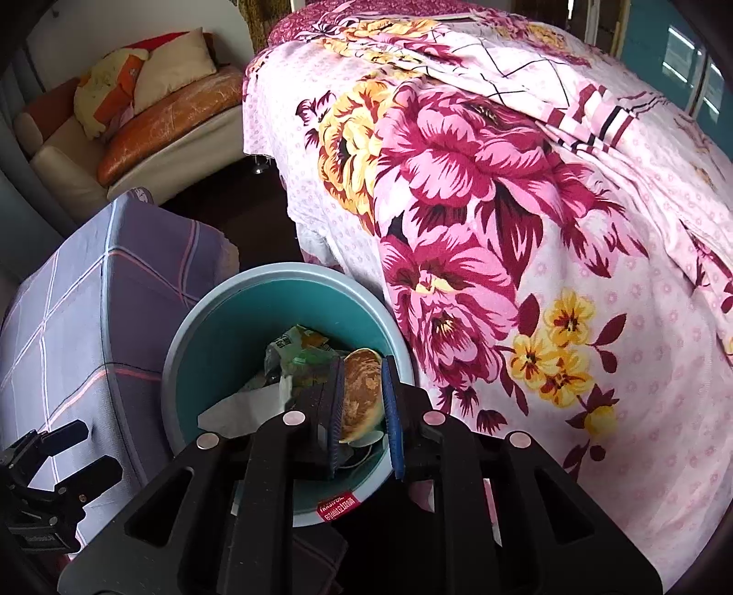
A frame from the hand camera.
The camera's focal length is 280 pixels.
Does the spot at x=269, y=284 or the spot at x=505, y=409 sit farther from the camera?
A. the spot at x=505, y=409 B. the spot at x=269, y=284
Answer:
B
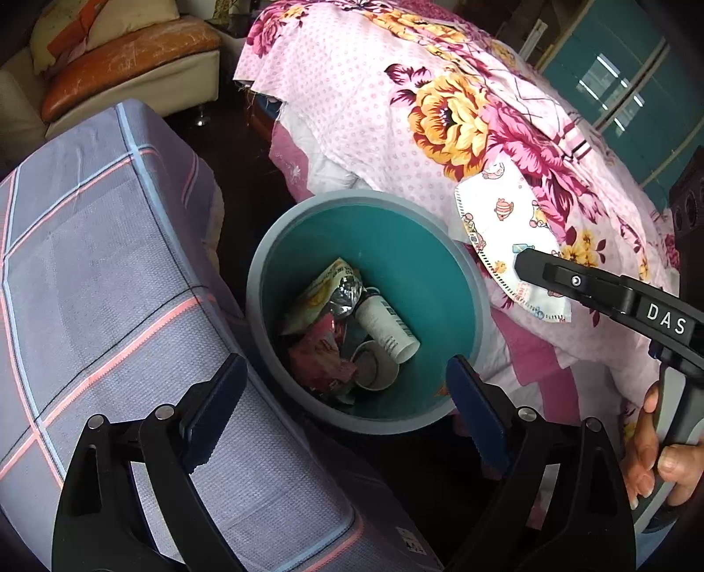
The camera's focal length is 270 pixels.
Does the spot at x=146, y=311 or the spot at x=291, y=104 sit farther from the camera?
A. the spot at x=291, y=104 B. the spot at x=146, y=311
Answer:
A
